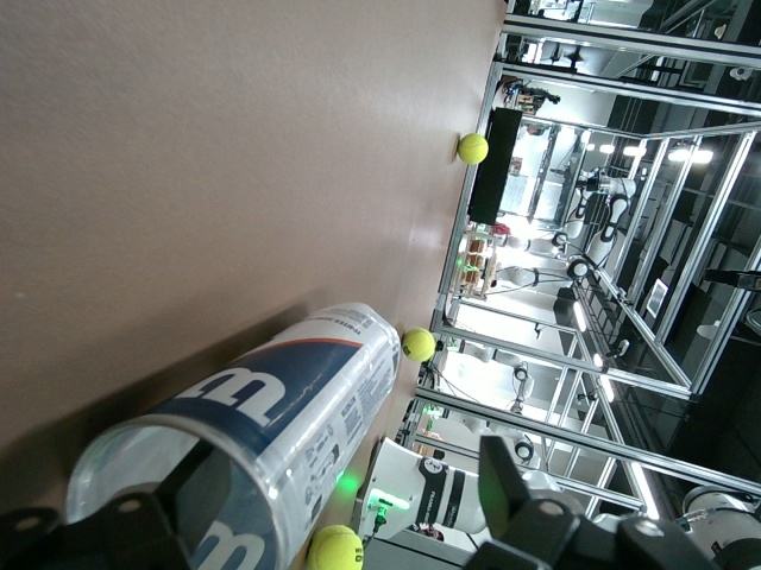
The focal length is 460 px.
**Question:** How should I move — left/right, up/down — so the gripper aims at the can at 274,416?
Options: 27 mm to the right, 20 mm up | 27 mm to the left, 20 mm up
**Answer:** 27 mm to the left, 20 mm up

